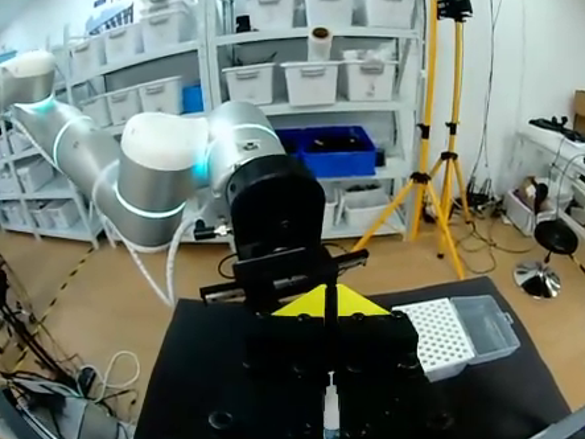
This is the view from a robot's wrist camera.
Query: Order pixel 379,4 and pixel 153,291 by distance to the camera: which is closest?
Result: pixel 379,4
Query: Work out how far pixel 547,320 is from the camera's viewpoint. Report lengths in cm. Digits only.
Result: 100.9
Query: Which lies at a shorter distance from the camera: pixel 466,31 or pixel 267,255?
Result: pixel 267,255
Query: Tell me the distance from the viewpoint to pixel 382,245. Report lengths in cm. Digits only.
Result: 189.3
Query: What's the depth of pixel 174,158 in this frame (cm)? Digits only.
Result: 28.0
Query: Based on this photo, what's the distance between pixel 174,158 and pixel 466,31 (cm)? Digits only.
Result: 228.6
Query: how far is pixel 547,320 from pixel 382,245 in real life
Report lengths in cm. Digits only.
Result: 125.9
